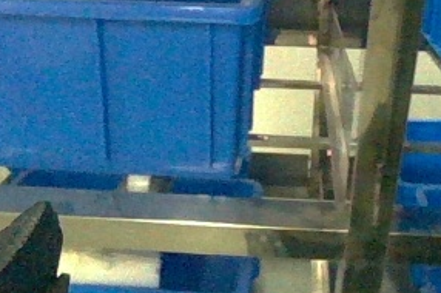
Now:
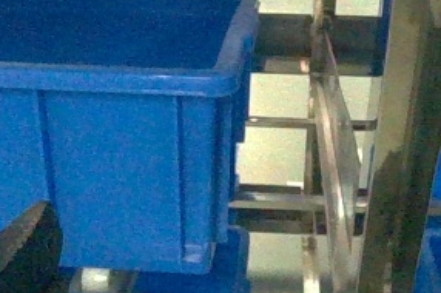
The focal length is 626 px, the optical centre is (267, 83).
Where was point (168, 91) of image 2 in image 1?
[203, 20]
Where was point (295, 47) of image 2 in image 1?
[304, 22]
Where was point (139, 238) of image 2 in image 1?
[176, 147]
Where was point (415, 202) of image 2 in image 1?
[399, 100]
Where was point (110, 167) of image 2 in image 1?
[154, 85]
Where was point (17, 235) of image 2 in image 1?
on the gripper
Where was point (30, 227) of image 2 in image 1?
on the gripper
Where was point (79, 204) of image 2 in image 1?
[128, 118]
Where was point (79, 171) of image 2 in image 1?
[129, 89]
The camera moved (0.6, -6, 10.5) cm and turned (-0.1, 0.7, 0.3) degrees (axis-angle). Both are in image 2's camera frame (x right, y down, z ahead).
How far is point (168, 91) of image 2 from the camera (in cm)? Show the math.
Match in image 1: (203, 20)
Lens distortion: small
Corrected for the turn = (203, 20) rotated by (0.1, -0.7, -0.3) degrees = (195, 19)
Shift in y = 19 - 91 = -72 px
Pixels from centre = 19 - 83 = -64 px
Depth = (focal length · move down - pixels from centre · move ahead) / shift = (626 · (-6) - (-64) · 10.5) / (-72) = (-3756 - (-672)) / (-72) = -3084 / (-72) = 42.8 cm
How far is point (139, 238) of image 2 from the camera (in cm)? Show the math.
Match in image 1: (176, 147)
Lens distortion: small
Corrected for the turn = (176, 147) rotated by (0.1, -0.7, -0.3) degrees = (169, 147)
Shift in y = 147 - 238 = -91 px
Pixels from centre = 147 - 83 = 64 px
Depth = (focal length · move down - pixels from centre · move ahead) / shift = (626 · (-6) - 64 · 10.5) / (-91) = (-3756 - 672) / (-91) = -4428 / (-91) = 48.7 cm
